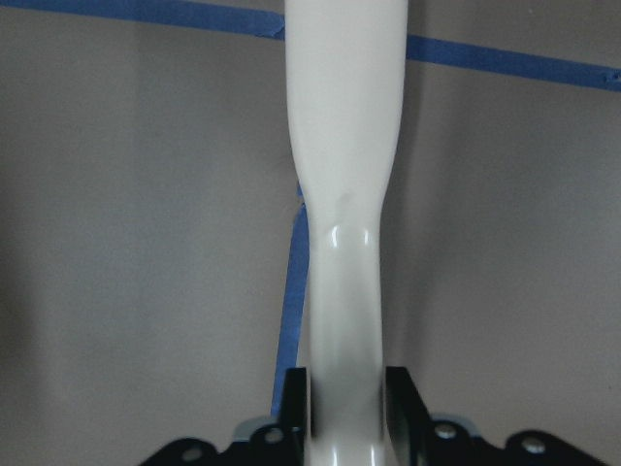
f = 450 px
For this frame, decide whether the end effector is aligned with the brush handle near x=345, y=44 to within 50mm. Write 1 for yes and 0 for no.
0
